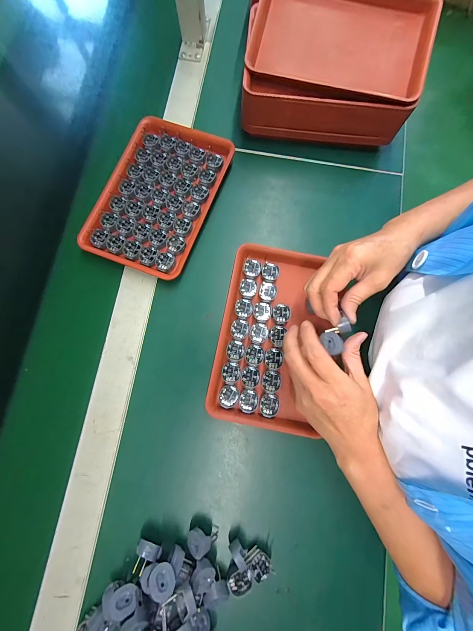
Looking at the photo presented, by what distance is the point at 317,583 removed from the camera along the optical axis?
298 millimetres

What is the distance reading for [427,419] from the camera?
0.222m

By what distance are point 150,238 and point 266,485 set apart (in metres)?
0.364

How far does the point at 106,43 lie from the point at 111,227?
0.378 metres

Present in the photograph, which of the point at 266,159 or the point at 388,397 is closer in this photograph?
the point at 388,397

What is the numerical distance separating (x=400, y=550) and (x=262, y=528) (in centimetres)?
14.8

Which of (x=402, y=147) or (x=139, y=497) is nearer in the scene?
(x=139, y=497)

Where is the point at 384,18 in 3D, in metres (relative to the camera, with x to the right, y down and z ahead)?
(0.208, -0.417, 0.356)

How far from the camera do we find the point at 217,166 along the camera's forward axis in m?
0.389

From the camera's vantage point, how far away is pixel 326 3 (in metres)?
0.362

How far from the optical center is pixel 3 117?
2.117 feet

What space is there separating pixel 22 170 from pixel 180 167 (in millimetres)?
663

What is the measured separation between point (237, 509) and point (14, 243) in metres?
0.994

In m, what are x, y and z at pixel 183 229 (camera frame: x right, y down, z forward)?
(-0.077, -0.125, 0.371)

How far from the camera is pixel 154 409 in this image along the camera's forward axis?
32.5 cm

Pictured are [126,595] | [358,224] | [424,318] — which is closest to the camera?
[424,318]

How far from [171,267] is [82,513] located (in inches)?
12.78

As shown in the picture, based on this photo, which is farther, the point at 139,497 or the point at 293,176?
the point at 293,176

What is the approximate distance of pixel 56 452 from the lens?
82.5cm

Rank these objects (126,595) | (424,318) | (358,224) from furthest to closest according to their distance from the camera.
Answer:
(358,224) → (126,595) → (424,318)

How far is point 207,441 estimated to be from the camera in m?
0.329

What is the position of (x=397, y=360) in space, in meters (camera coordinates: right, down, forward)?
(0.159, 0.045, 0.250)

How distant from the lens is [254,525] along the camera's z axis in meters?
0.314
